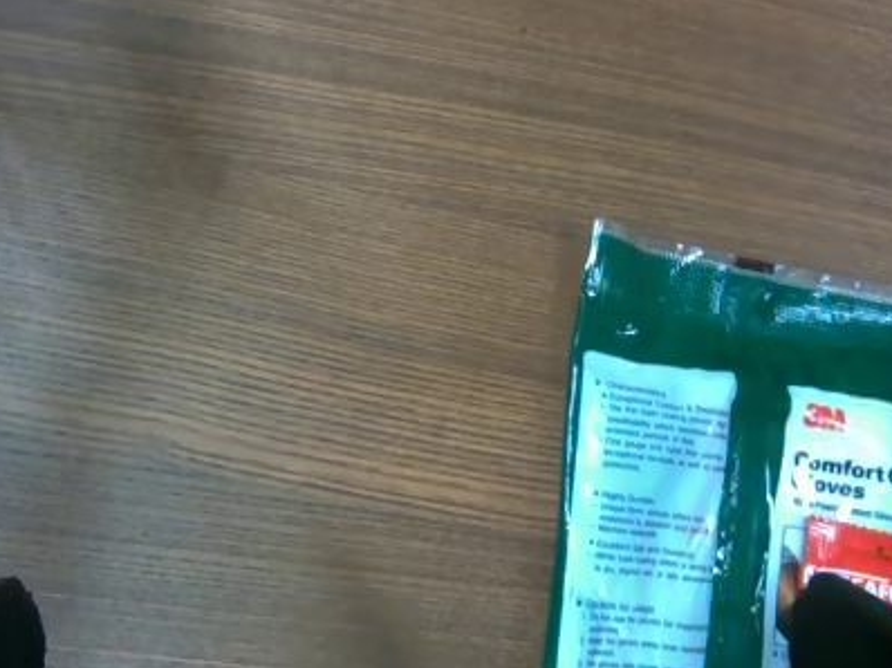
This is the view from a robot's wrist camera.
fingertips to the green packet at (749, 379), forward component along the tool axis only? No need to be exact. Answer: Approximately 144 millimeters
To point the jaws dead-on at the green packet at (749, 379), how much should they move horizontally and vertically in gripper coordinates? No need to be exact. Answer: 110 millimeters right, 41 millimeters down
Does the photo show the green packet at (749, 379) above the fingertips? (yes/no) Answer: Yes
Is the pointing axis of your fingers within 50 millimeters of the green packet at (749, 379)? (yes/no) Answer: No
